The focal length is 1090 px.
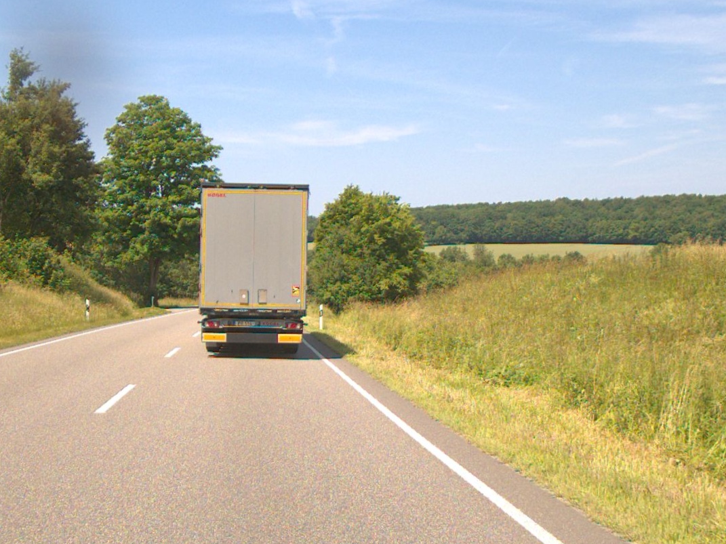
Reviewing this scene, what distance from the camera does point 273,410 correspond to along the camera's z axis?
47.2ft

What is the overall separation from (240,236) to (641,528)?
18.3 metres

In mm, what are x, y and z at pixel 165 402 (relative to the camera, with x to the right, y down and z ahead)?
(-2770, 1743, 15199)

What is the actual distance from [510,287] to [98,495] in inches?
1193

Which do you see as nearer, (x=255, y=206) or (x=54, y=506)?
(x=54, y=506)

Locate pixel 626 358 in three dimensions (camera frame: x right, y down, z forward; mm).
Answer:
(3350, 1059, 14364)

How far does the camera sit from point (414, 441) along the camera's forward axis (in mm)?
11609

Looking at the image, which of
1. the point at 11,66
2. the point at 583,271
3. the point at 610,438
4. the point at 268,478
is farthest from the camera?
the point at 11,66

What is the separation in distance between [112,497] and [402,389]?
9.88m

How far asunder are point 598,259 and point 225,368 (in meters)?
14.8

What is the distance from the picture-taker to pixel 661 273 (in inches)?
1067

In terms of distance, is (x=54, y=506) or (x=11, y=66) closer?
(x=54, y=506)

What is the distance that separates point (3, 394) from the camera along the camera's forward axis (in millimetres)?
15733

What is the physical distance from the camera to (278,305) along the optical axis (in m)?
24.8

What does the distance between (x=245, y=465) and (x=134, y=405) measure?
5150 millimetres

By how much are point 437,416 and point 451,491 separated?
5.25m

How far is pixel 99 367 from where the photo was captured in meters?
21.5

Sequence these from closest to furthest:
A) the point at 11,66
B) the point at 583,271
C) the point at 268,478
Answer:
1. the point at 268,478
2. the point at 583,271
3. the point at 11,66

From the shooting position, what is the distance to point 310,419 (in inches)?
537

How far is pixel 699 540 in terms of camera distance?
267 inches

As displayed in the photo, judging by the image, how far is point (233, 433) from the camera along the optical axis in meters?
11.8

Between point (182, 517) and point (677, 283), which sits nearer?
point (182, 517)

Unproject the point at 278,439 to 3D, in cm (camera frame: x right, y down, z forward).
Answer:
(-90, 170, 1162)
